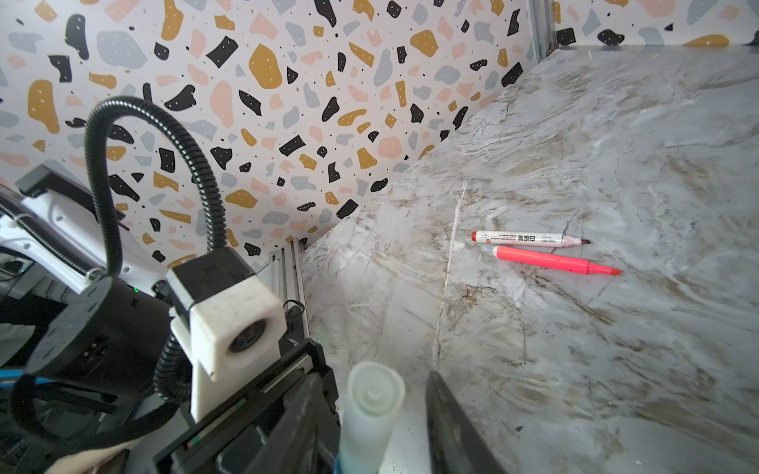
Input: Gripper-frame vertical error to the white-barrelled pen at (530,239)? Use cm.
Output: down by 6.5 centimetres
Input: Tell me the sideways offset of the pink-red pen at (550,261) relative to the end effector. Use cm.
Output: right by 20.3 centimetres
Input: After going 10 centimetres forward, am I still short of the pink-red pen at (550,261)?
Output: yes
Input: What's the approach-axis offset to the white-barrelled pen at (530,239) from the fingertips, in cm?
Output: about 22.6 centimetres
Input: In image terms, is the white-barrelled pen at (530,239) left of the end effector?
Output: no
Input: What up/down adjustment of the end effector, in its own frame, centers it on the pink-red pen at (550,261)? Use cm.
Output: down by 7.3 centimetres
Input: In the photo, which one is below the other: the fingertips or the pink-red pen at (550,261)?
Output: the fingertips
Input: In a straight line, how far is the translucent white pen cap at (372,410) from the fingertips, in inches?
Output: about 1.1 inches
